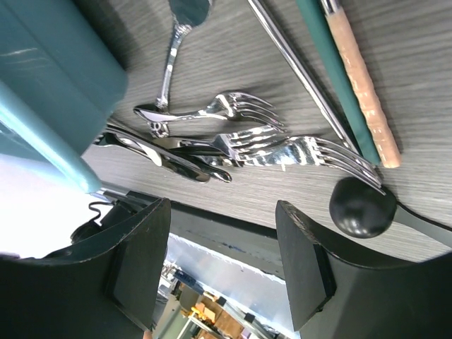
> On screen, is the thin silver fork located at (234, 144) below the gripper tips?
no
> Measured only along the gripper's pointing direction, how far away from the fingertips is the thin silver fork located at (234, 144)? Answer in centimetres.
5 cm
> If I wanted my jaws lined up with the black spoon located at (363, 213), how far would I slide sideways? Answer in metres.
0.08 m right
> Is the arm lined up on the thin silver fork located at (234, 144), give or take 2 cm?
yes
